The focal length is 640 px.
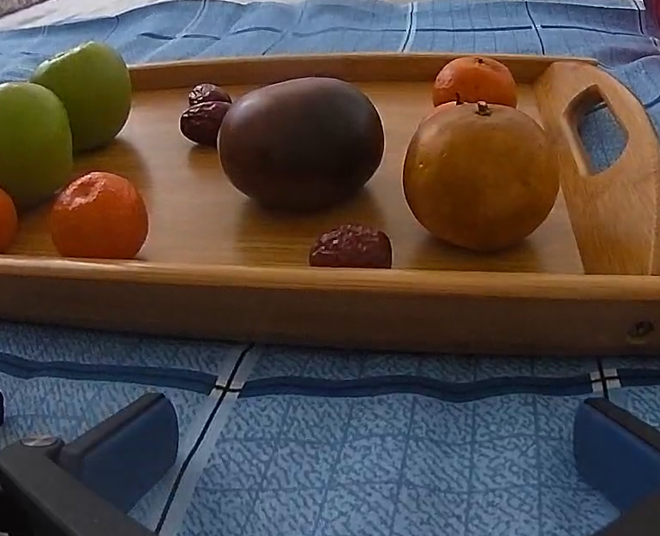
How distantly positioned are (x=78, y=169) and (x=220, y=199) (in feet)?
0.33

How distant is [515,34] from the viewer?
0.49m

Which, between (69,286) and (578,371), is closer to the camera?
(578,371)

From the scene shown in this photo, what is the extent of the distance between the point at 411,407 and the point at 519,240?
0.242 feet

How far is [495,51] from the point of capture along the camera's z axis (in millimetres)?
456

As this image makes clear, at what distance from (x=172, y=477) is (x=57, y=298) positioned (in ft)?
0.26

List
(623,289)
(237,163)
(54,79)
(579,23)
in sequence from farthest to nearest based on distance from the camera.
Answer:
(579,23), (54,79), (237,163), (623,289)

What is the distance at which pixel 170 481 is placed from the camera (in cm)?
15.3

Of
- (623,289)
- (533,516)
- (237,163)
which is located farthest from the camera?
(237,163)

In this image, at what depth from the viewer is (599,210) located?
21.6cm

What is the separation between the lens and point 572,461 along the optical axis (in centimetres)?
14.4

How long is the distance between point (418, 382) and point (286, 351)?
0.04 meters

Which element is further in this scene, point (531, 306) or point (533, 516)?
point (531, 306)

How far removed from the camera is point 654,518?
0.06 m

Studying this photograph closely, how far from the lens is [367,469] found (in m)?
0.15

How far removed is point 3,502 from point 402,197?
0.20 metres

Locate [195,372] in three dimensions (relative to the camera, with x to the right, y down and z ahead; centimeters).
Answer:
(-4.0, 3.1, 18.7)

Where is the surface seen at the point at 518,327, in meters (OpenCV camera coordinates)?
(0.052, 0.017, 0.171)

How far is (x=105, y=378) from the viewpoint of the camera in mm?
185

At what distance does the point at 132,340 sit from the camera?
7.91 inches

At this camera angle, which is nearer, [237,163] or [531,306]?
[531,306]

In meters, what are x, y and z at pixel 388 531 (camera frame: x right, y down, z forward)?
(0.012, 0.059, 0.134)

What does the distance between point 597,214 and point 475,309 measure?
7.8 cm
